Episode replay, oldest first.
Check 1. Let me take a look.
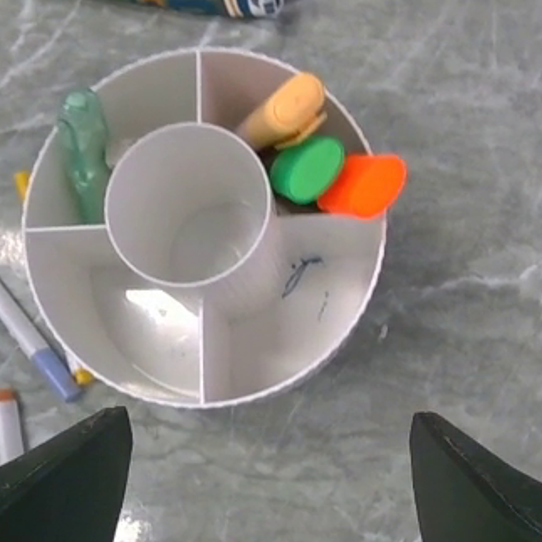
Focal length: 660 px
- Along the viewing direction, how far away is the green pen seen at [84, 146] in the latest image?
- 27.9 cm
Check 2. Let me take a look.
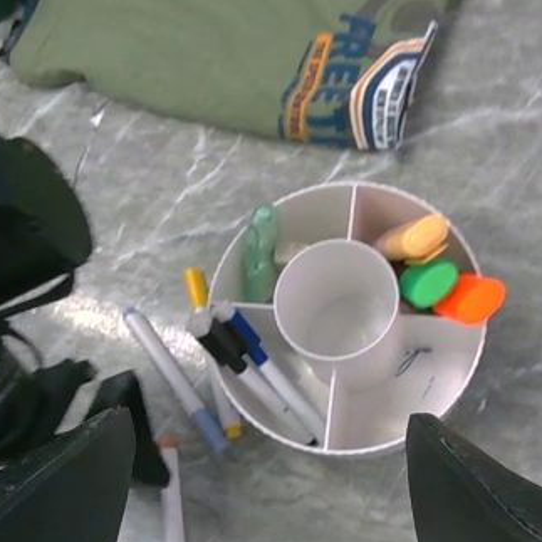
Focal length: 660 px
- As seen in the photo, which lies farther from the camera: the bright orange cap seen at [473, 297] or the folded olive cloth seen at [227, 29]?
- the folded olive cloth
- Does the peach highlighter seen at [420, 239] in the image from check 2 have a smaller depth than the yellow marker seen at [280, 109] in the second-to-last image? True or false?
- false
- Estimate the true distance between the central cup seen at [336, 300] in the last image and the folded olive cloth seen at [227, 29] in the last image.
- 23.8 cm
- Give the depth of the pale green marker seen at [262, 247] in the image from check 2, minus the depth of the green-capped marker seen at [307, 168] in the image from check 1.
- 13.4 cm
